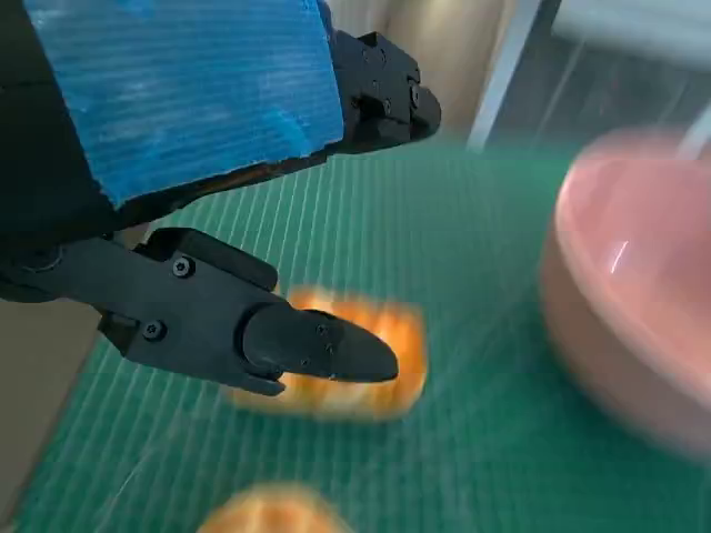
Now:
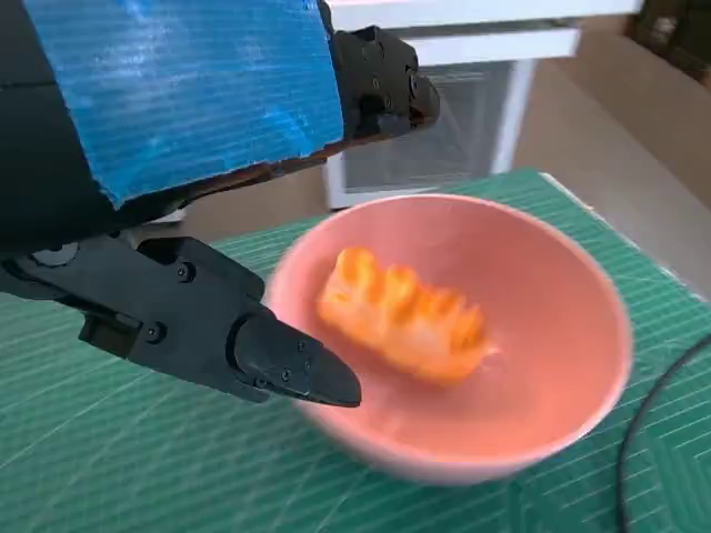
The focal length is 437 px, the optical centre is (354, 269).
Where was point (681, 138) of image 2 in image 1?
out of view
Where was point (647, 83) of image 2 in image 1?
out of view
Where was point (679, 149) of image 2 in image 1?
out of view
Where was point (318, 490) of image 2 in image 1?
[503, 404]
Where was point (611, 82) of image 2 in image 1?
out of view
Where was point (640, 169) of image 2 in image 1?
out of view
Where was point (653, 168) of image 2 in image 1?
out of view
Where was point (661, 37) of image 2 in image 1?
out of view
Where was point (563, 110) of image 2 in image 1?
out of view
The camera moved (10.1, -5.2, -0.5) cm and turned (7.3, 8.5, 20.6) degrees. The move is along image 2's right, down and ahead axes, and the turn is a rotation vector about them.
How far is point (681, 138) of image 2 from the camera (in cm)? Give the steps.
Same point in image 1: out of view, so can't triangulate
Depth by eye: about 201.7 cm
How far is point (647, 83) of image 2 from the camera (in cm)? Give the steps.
Same point in image 1: out of view, so can't triangulate
Depth by eye: about 245.1 cm
